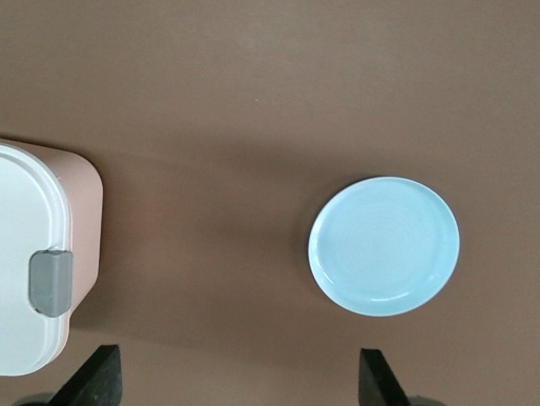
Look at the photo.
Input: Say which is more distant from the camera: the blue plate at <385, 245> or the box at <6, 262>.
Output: My answer is the blue plate.
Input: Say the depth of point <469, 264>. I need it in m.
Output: Somewhere near 0.523 meters.
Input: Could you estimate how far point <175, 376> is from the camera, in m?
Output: Roughly 0.587 meters from the viewpoint.
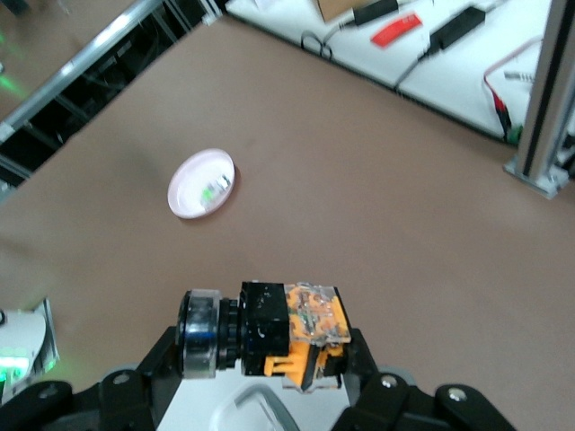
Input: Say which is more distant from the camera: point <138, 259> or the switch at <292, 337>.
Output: My answer is point <138, 259>.
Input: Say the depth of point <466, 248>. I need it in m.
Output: Somewhere near 0.529 meters.
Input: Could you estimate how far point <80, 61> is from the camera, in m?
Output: Roughly 1.563 meters from the viewpoint.
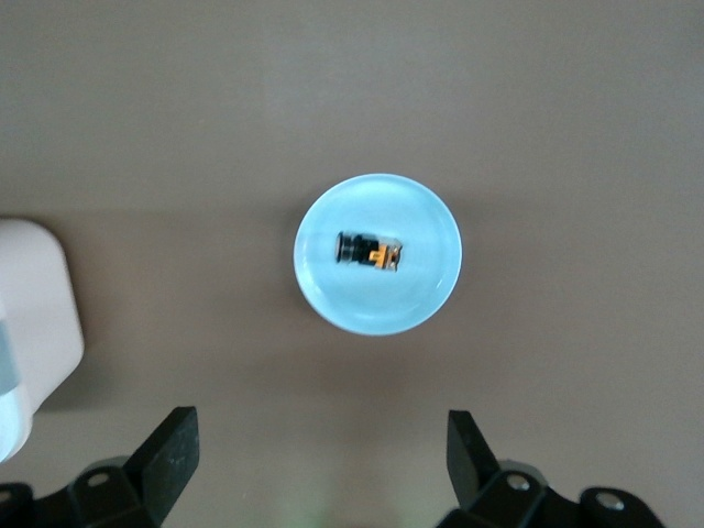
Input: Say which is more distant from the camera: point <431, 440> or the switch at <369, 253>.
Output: My answer is point <431, 440>.
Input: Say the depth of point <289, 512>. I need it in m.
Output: Somewhere near 0.604 meters.
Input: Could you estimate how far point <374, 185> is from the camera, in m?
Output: Roughly 0.463 meters from the viewpoint.
